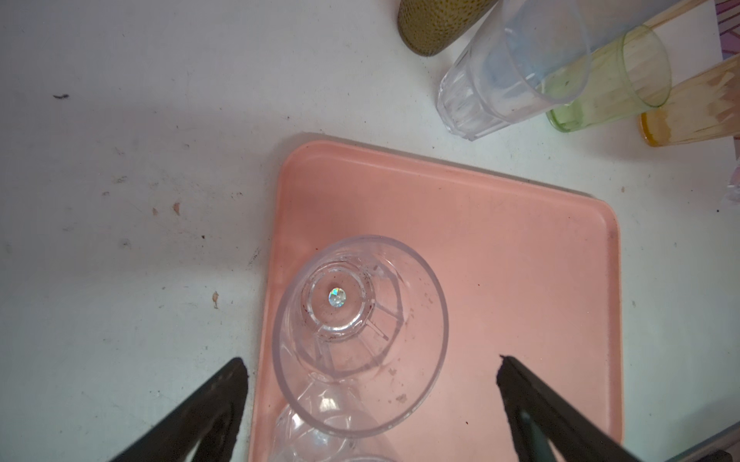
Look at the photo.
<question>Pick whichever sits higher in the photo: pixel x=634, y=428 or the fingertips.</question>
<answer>The fingertips</answer>
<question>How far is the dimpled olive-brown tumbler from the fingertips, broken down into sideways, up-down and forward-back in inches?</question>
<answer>right by 2.0, up by 5.2, forward by 7.5</answer>
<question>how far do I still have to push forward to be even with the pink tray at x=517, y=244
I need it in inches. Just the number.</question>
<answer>6.6</answer>
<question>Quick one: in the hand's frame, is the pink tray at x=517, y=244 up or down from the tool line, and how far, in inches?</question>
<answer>down by 1.8</answer>
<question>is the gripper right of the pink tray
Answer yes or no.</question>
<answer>No</answer>
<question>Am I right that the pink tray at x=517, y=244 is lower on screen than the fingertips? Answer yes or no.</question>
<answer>No</answer>
